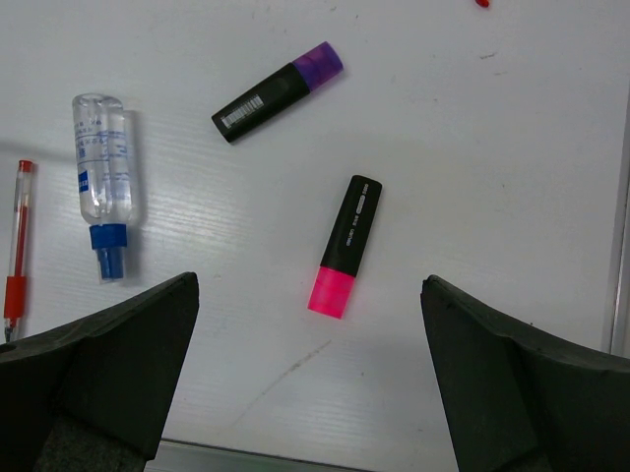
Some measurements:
- depth to the surface at (15, 202) (cm): 27.9
- depth to the surface at (214, 254) (cm): 28.5
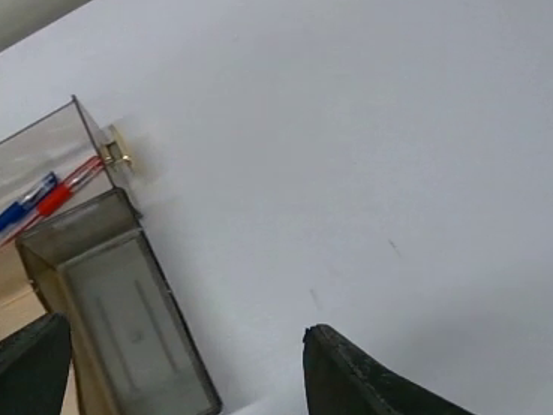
- depth to the surface at (552, 41) (cm): 45.7
- depth to the surface at (119, 345) (cm): 40.4
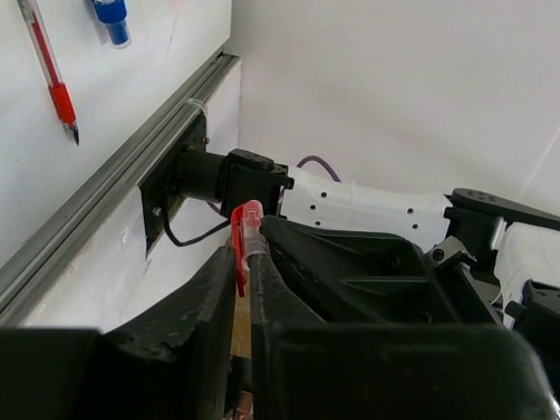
- depth to the surface at (260, 111) (cm): 81.9
- depth to the surface at (31, 89) (cm): 27.7
